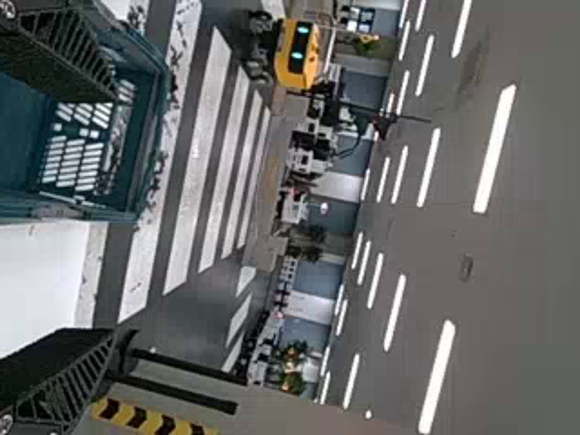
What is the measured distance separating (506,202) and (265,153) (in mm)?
4106

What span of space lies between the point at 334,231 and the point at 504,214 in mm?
12368

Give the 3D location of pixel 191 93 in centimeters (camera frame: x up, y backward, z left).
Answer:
(94.2, -292.5, 75.1)

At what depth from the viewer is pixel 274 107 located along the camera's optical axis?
255.38 inches

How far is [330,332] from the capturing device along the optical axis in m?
15.695

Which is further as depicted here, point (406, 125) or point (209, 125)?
point (406, 125)

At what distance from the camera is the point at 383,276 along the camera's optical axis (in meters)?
8.279

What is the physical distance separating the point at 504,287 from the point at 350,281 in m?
9.718

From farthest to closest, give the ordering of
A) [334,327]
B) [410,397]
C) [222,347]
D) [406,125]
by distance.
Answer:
[334,327], [406,125], [222,347], [410,397]

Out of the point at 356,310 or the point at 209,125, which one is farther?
the point at 356,310

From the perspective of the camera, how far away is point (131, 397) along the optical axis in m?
2.530

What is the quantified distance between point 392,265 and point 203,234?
4.564 metres

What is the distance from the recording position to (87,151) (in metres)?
0.497

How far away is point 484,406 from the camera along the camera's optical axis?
314.7 centimetres

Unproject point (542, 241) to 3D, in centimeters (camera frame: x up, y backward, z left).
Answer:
(-17.2, -286.4, -177.1)

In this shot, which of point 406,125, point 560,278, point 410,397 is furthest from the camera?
point 406,125

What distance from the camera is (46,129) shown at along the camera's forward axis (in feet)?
1.629

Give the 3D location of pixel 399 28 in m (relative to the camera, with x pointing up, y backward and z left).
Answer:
(7.076, -14.829, -4.058)

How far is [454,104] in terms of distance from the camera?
5.888 meters

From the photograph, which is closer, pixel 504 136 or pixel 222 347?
pixel 504 136

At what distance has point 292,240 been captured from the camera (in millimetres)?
15834

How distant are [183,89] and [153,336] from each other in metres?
2.008

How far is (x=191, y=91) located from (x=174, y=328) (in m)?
2.261
